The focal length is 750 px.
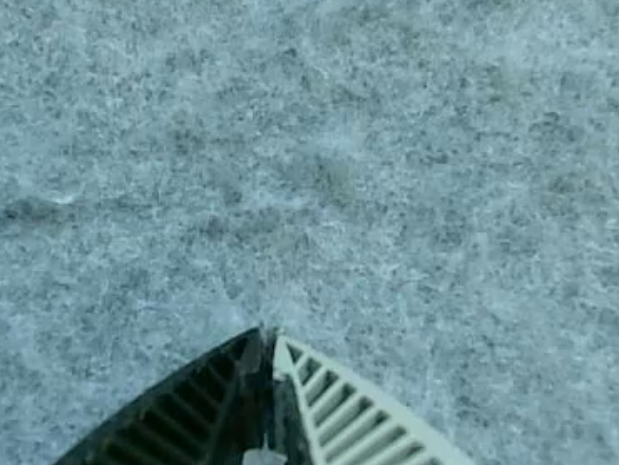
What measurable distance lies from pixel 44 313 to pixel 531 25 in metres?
0.100

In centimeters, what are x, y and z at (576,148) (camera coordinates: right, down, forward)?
(4.7, -1.5, 13.5)

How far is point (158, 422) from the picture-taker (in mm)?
101

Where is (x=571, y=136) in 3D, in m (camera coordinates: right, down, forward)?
(0.046, -0.017, 0.135)

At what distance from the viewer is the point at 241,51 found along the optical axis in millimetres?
136

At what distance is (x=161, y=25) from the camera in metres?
0.136

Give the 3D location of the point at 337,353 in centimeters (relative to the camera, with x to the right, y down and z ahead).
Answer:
(0.5, 2.1, 13.2)

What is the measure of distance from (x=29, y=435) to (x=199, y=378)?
40 millimetres

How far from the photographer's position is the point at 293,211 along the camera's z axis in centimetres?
13.4

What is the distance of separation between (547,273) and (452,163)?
1.01 inches

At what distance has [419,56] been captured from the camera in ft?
0.446

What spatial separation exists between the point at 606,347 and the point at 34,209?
0.340ft

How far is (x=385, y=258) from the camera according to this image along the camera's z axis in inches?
5.26

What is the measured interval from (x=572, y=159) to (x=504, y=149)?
12 mm

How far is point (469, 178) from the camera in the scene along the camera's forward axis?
0.442ft

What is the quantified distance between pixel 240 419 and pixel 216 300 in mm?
28

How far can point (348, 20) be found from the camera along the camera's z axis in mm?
136

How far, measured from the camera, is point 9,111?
13.5 cm
